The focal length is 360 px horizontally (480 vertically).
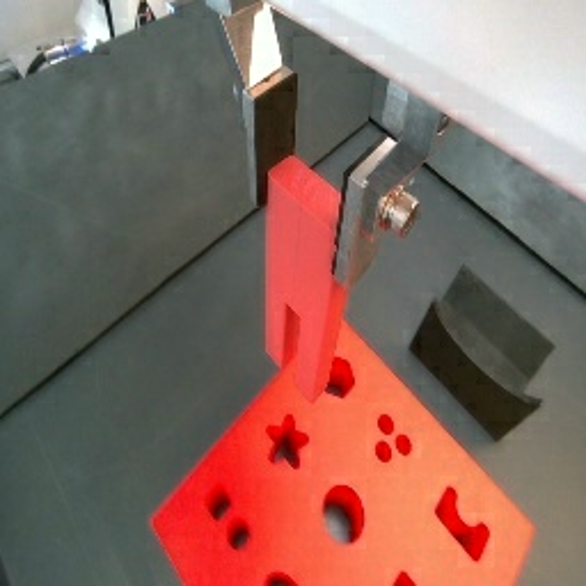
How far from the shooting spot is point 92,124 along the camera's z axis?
382 mm

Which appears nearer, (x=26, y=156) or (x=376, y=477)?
(x=376, y=477)

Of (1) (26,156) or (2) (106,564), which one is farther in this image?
(1) (26,156)

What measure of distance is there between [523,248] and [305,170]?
19.49 inches

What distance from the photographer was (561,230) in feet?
1.540

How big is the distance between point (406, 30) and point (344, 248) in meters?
0.061

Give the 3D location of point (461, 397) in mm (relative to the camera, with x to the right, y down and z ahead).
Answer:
(194, 84, 394)

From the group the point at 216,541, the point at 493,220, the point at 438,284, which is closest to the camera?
the point at 216,541

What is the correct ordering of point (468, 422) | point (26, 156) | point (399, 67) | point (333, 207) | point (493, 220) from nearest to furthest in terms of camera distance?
point (399, 67) → point (333, 207) → point (26, 156) → point (468, 422) → point (493, 220)

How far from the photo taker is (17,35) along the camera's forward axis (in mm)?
663

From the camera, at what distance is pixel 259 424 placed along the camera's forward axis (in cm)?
32.5

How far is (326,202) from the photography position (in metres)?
0.144

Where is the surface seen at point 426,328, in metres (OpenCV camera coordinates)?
(0.153, 0.027, 0.389)

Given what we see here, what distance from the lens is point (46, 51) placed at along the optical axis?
54.3cm

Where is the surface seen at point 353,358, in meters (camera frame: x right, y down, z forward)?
(0.068, 0.047, 0.360)

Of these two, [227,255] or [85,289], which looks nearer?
[85,289]

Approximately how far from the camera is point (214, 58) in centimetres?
44.8

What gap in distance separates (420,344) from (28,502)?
1.355 ft

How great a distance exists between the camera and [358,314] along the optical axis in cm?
44.5

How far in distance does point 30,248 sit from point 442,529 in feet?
1.427

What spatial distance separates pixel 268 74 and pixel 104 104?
0.331 meters

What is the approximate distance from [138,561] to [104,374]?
152 millimetres

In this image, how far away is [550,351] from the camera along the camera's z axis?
15.74 inches
